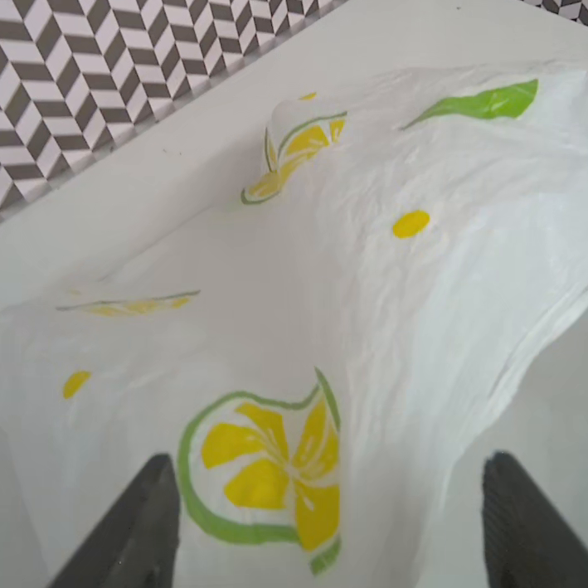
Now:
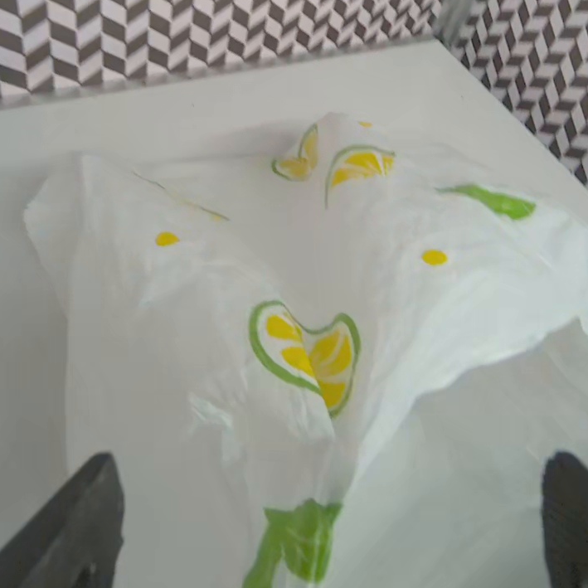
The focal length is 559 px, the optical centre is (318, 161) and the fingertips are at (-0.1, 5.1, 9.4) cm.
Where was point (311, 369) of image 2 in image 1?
[284, 487]
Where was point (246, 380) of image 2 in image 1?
[184, 566]
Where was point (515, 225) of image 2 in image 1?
[518, 122]
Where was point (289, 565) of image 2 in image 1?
out of view
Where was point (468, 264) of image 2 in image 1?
[463, 209]
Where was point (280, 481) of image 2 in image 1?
out of view
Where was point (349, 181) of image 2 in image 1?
[294, 173]
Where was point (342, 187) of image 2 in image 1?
[288, 185]
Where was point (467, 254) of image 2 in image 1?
[458, 196]
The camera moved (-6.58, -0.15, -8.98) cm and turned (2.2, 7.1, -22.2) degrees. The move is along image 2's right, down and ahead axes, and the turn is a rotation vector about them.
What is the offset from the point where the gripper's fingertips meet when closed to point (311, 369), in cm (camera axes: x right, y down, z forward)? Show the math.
In image 1: (284, 487)
Lens distortion: small
With the camera's turn undone = (284, 487) rotated by (-2.2, -7.1, 22.2) degrees = (81, 473)
Parallax in x = 81 - 311 = -230 px
Pixels from centre = 81 - 318 = -237 px
Depth = (focal length * move right - pixels from centre * move ahead) / parallax = (559 * (-6.58) - (-237) * (-8.98)) / (-230) = (-3678.22 - 2128.26) / (-230) = -5806.48 / (-230) = 25.2 cm
Right of the camera: about -0.4 cm
Down from the camera: about 8.8 cm
From the fingertips = (right, down, depth) - fingertips = (-0.4, 8.8, 25.2) - (-0.1, 5.1, 9.4) = (-0.3, 3.7, 15.8) cm
Between the fingers? no
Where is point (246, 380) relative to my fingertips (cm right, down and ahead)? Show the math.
In image 1: (184, 566)
Lens distortion: small
With the camera's turn undone = (184, 566) rotated by (-2.2, -7.1, 22.2) degrees = (-58, 521)
Parallax in x = -58 - 246 = -304 px
Pixels from centre = -58 - 318 = -376 px
Depth = (focal length * move right - pixels from centre * move ahead) / parallax = (559 * (-6.58) - (-376) * (-8.98)) / (-304) = (-3678.22 - 3376.48) / (-304) = -7054.7 / (-304) = 23.2 cm
Right of the camera: about -3.0 cm
Down from the camera: about 8.5 cm
From the fingertips = (right, down, depth) - fingertips = (-3.0, 8.5, 23.2) - (-0.1, 5.1, 9.4) = (-2.9, 3.4, 13.8) cm
Between the fingers? no
